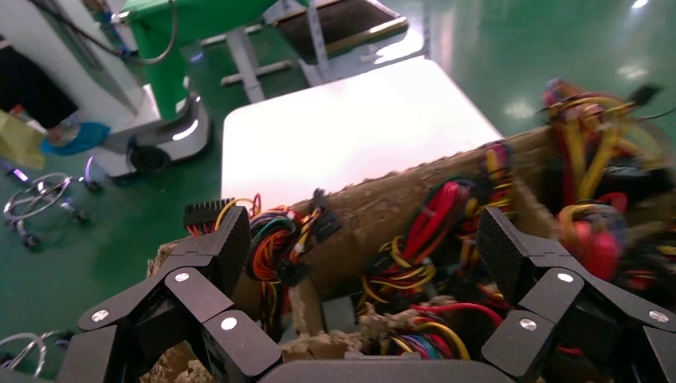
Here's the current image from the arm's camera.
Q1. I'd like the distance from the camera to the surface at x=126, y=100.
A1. Around 1.73 m.

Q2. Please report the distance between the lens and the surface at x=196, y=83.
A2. Around 2.72 m.

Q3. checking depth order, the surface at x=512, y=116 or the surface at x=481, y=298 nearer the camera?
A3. The surface at x=481, y=298.

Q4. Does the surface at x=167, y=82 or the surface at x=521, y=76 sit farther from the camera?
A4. The surface at x=521, y=76.

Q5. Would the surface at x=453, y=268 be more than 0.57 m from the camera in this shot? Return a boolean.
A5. False

